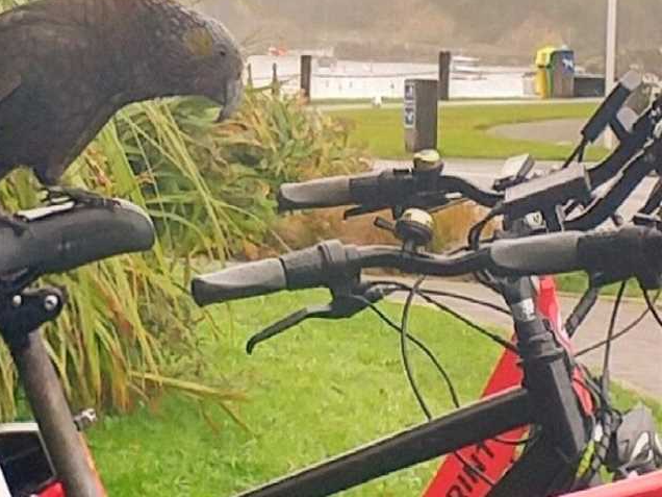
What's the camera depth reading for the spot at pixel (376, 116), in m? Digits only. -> 2.37
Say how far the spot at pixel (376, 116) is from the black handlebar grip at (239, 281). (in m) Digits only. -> 0.77
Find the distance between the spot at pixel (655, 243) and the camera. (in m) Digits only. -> 1.58
